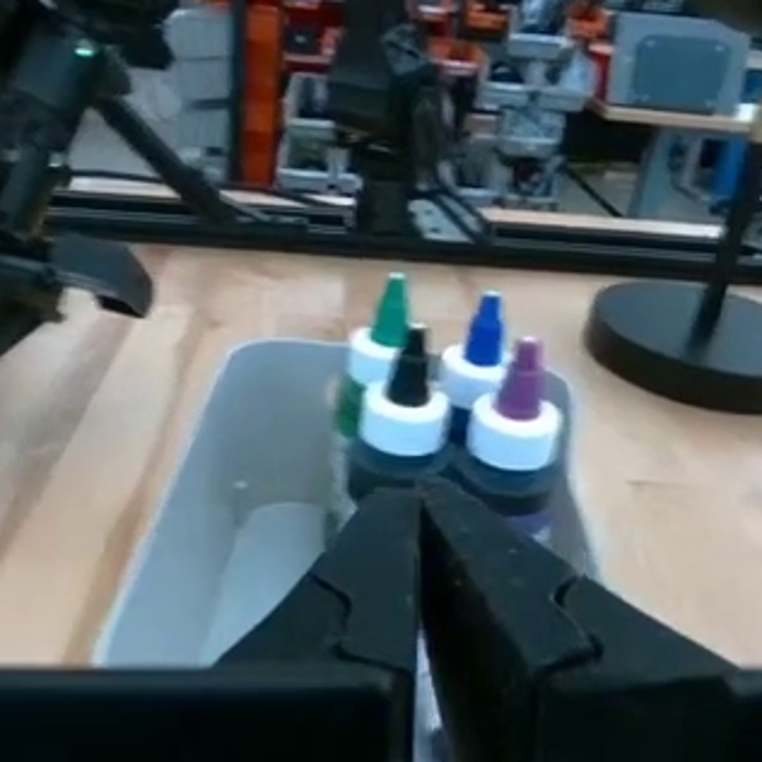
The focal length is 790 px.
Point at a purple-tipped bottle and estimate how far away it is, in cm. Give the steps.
Pixel: (510, 461)
Edge pixels: (468, 426), (558, 444)
Apparent size = √((558 - 468)² + (444 - 426)²) = 92 px
Actual size ≈ 2.9 cm
Depth = focal length × actual size / apparent size = 790 × 2.9 / 92 = 24.9 cm
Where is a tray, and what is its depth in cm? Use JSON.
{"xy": [230, 546], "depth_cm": 32.8}
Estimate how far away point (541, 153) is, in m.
2.150
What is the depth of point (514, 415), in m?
0.253
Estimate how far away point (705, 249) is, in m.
0.704
